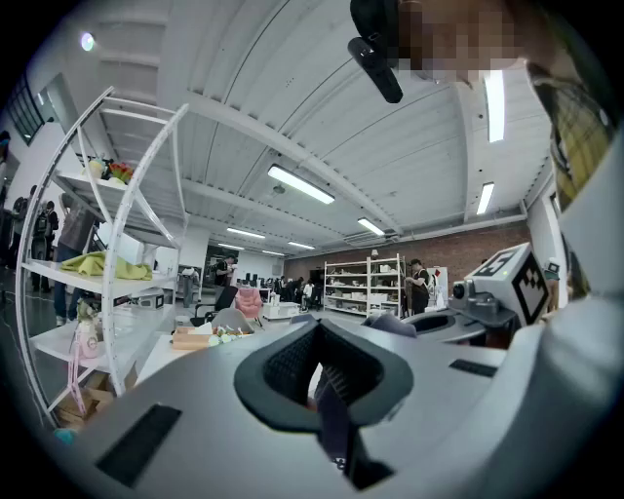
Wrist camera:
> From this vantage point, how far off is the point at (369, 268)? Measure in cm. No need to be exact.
462
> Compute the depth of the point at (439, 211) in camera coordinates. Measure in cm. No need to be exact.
297
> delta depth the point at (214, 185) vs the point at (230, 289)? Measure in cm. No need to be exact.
61
